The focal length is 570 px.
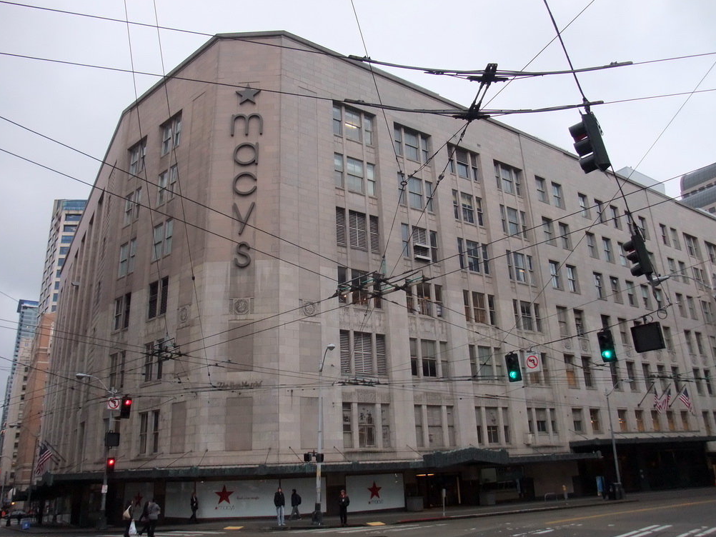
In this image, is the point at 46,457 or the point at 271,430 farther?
the point at 46,457

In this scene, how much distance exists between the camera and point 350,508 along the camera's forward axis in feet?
109

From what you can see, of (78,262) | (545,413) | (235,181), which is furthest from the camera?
(78,262)

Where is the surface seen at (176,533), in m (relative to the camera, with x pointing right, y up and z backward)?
(-7.92, -11.58, -24.85)

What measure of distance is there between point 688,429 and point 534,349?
70.4 ft

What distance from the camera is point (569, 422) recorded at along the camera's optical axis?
45.2 m

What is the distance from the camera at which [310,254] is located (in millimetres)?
36146

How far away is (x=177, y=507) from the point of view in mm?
31696

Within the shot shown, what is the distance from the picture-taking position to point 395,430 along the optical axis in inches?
1409

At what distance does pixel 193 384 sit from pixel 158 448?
4.36 metres

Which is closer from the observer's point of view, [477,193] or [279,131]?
[279,131]

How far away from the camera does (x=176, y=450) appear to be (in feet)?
106

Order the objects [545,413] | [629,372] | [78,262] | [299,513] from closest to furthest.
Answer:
1. [299,513]
2. [545,413]
3. [629,372]
4. [78,262]

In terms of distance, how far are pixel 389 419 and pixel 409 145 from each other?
21.3m

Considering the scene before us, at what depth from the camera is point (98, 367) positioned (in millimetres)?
41826

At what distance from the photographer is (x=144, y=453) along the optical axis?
34.4 meters

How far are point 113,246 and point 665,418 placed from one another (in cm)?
5078

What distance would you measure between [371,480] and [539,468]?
16056 millimetres

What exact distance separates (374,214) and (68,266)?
2051 inches

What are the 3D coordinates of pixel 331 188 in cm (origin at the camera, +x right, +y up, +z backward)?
(-178, 549, -3881)

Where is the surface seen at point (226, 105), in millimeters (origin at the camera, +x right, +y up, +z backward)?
(-8937, 11131, -38761)

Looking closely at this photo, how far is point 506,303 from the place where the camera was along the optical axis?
45354 millimetres

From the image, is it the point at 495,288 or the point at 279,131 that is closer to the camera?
the point at 279,131
